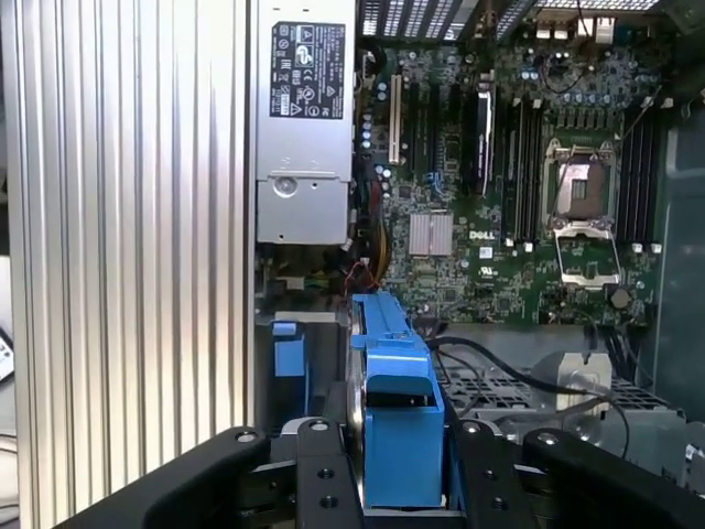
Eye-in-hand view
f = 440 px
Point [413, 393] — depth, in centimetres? ~11.2 centimetres
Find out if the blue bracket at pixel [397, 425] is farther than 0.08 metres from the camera yes
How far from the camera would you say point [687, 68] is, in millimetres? ~418 millimetres
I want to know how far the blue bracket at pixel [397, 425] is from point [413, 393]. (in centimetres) ~0.9 centimetres
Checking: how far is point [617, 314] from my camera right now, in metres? ~0.459 metres
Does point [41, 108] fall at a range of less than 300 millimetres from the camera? no
